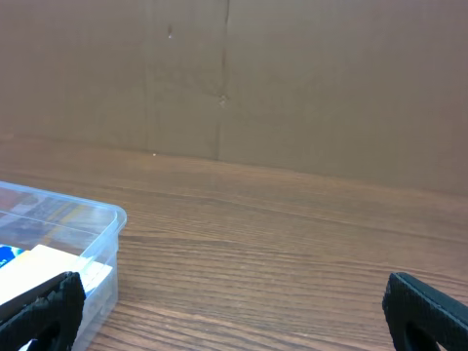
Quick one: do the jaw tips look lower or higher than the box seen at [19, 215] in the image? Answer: lower
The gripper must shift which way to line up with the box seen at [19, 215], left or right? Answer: left
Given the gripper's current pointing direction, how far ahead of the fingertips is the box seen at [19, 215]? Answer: roughly 19.4cm
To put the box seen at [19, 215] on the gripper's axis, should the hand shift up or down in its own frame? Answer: down
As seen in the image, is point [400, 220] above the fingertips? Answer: yes
